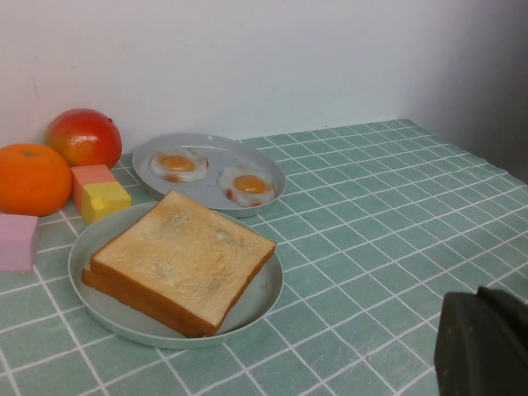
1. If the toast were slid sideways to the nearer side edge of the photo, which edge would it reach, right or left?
left
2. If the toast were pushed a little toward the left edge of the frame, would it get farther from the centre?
yes
